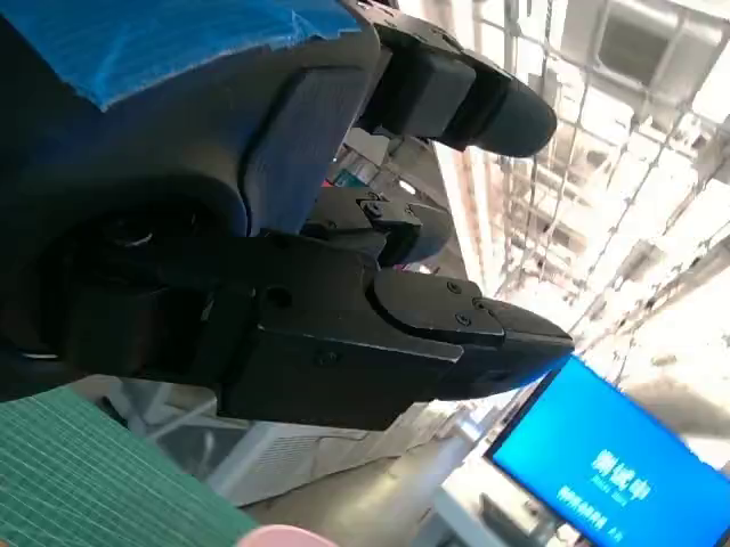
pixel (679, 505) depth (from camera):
104.5cm
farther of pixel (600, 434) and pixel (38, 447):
Pixel (600, 434)
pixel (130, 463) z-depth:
39.3cm
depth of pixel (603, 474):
105.0cm
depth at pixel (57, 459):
33.4cm
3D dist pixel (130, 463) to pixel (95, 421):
5.2cm
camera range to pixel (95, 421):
40.5cm
